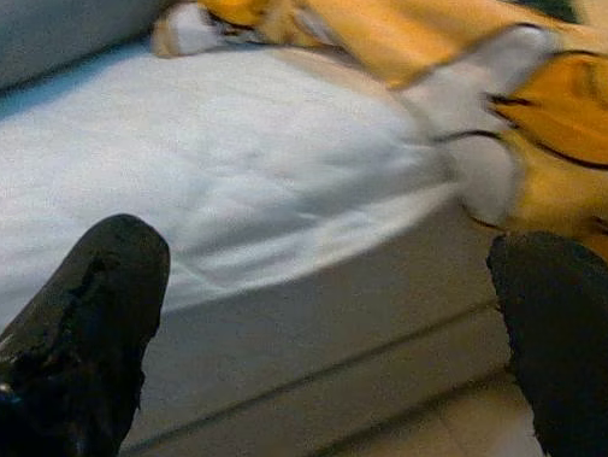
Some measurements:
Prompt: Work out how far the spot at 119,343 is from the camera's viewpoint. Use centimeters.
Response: 7.5 centimeters

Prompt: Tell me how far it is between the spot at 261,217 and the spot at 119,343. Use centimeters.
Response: 39.1 centimeters

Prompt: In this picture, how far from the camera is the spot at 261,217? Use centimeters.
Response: 46.5 centimeters

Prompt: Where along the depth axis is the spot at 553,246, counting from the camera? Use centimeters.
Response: 8.6 centimeters

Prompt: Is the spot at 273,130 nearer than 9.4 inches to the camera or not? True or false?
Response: false

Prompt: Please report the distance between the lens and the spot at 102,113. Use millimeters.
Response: 492 millimeters

